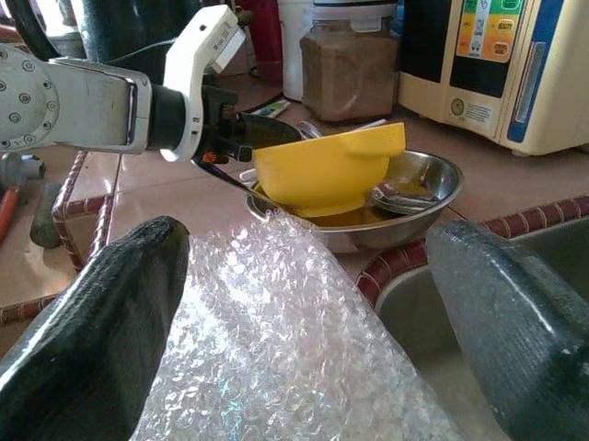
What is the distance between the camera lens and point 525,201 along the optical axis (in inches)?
12.61

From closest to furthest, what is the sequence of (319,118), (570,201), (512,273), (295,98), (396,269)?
(512,273) < (396,269) < (570,201) < (319,118) < (295,98)

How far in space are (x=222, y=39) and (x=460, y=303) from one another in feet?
0.875

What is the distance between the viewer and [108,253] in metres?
0.072

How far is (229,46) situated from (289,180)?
0.382 ft

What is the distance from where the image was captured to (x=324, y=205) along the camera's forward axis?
0.969ft

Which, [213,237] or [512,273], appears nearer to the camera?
[512,273]

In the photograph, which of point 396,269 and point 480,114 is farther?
point 480,114

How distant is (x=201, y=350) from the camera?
169 mm

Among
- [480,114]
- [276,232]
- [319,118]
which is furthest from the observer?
[319,118]

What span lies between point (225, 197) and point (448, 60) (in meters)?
0.292

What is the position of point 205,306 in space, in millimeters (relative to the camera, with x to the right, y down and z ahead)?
(-44, 47, 191)

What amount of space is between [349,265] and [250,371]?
0.440ft

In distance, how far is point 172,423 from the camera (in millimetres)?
142

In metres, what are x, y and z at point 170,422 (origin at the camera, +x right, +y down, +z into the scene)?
(-0.047, 0.080, 0.142)

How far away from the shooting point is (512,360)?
6.6 centimetres

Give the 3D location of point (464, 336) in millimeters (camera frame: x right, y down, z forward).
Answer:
(39, 27, 82)

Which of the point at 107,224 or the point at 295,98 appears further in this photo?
the point at 295,98

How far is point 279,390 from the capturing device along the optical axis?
14.1 cm

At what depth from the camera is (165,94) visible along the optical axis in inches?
10.43

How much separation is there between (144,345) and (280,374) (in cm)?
8.9

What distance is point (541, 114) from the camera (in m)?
0.330

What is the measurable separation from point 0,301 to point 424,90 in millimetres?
564
